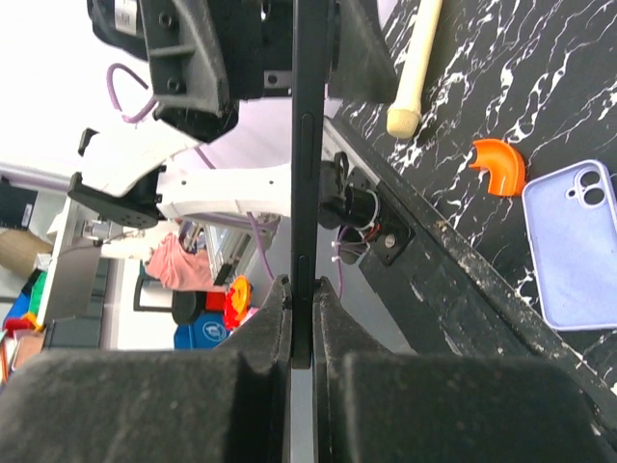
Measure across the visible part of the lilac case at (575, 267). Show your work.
Actual size ≈ 15.3 cm
Edges: (565, 168), (582, 329)
Size in pixels = √((582 − 565)² + (329 − 168)²) = 162 px
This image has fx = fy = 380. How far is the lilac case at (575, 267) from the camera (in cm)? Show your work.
Depth = focal length × actual size ÷ size in pixels = 380 × 15.3 ÷ 162 = 35.9 cm
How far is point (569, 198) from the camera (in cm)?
36.1
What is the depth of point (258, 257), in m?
0.96
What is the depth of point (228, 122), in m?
0.34
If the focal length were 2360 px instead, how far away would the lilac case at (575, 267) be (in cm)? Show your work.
Depth = focal length × actual size ÷ size in pixels = 2360 × 15.3 ÷ 162 = 222.9 cm
